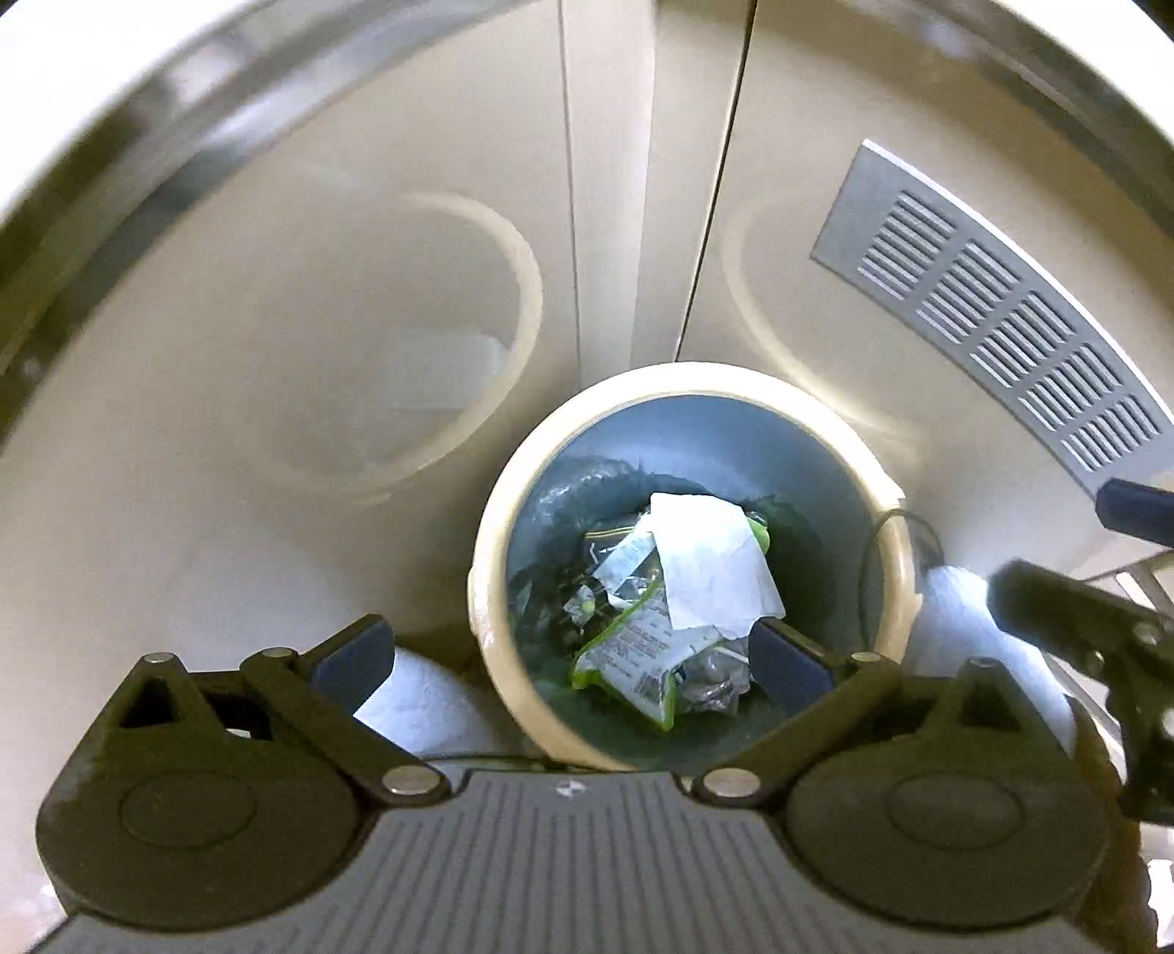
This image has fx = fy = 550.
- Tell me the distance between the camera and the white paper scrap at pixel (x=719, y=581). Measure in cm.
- I'd say 47.2 cm.
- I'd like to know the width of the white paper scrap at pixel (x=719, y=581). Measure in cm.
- About 9.3 cm across.
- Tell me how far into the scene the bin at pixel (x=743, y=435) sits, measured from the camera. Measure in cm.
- Around 40.7 cm.
